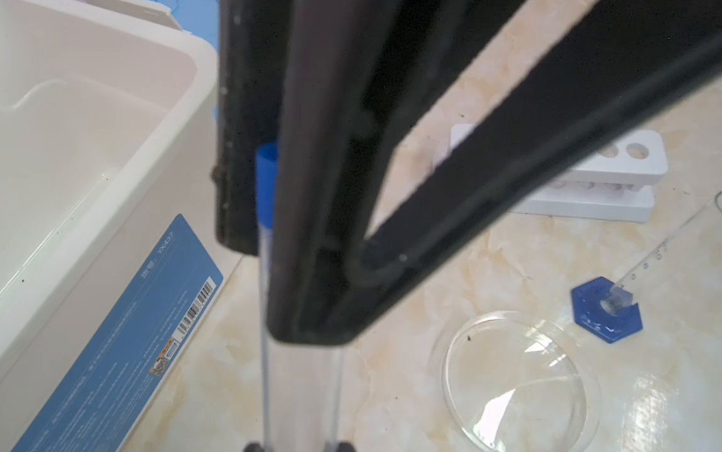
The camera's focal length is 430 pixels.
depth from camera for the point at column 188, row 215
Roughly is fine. 25 cm
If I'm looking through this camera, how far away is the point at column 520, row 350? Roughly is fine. 31 cm
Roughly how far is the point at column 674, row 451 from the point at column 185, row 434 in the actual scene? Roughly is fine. 31 cm
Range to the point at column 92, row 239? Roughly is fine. 17 cm
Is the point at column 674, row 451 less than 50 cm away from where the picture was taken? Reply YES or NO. YES
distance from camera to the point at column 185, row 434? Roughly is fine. 29 cm
